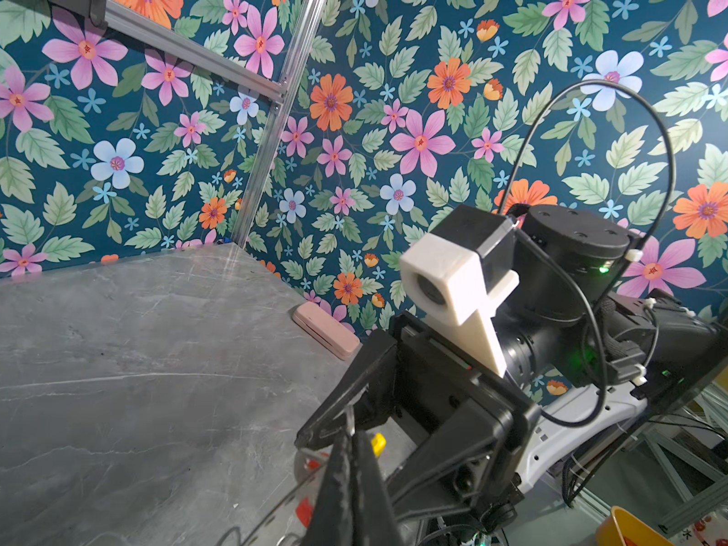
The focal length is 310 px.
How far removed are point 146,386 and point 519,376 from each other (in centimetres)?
48.4

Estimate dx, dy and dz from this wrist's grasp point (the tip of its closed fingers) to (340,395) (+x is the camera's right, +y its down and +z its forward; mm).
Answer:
(-10, 12, 75)

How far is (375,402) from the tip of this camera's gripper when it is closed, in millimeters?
106

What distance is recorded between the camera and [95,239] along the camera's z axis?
1.860 ft

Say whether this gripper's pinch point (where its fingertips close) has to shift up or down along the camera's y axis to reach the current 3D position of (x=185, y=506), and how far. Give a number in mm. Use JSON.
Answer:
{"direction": "down", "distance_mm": 203}

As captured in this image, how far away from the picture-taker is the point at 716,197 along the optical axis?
53.7cm

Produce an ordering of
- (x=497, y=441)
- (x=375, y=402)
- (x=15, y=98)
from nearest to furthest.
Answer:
1. (x=497, y=441)
2. (x=375, y=402)
3. (x=15, y=98)

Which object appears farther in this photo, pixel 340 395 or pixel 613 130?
pixel 613 130

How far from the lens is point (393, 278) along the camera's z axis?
0.78 meters

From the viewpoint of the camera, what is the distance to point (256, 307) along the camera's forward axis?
68.8cm

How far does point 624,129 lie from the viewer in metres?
0.56

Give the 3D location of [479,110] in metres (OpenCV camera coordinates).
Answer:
(0.236, -0.312, 0.638)

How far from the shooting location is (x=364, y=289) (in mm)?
820

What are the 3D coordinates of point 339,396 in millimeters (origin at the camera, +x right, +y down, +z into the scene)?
(-14, 64, 167)

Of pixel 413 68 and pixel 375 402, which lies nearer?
pixel 375 402

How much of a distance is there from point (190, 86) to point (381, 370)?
0.65 m

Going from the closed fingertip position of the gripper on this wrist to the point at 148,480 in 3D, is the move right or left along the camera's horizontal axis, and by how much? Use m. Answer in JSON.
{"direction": "left", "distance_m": 0.249}

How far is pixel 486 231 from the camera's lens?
0.14m

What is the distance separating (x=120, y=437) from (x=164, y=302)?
260mm

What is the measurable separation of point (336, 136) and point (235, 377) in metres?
0.57

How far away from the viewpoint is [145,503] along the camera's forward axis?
329 mm

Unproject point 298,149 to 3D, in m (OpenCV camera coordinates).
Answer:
(-0.176, -0.308, 0.810)

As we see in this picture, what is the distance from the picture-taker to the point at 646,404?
1.299ft

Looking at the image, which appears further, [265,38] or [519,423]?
[265,38]

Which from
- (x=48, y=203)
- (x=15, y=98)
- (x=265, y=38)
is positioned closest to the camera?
(x=15, y=98)

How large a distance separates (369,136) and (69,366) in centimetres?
67.8
